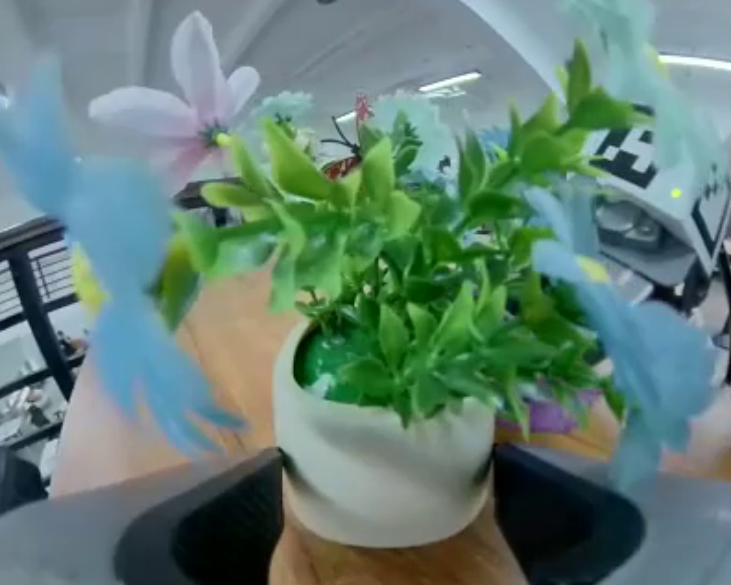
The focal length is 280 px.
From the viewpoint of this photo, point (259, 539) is 3.0 inches away.
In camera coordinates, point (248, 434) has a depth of 6.5 inches.
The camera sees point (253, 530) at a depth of 3.0 inches.
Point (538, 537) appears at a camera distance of 2.5 inches.
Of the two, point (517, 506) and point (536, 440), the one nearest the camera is point (517, 506).
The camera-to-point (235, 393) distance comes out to 8.1 inches.
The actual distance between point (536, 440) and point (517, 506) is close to 3.3 inches.
